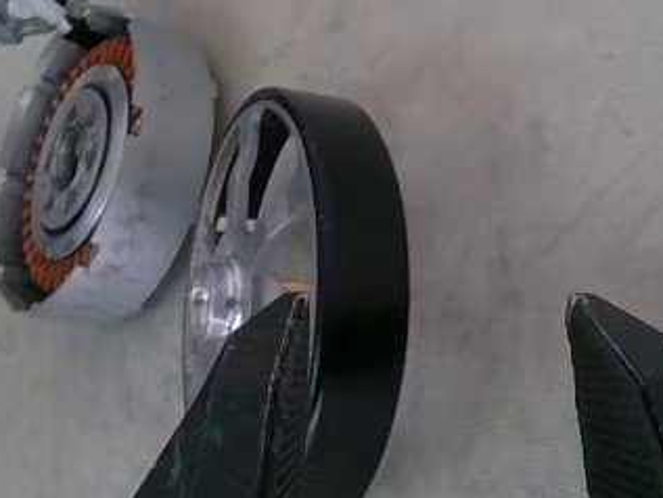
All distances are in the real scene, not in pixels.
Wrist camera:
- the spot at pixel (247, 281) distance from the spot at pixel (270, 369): 2.5 inches.
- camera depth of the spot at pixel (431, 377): 5.9 inches.
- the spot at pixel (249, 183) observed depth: 5.7 inches.
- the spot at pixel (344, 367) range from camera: 4.3 inches.
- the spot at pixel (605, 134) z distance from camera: 5.2 inches.
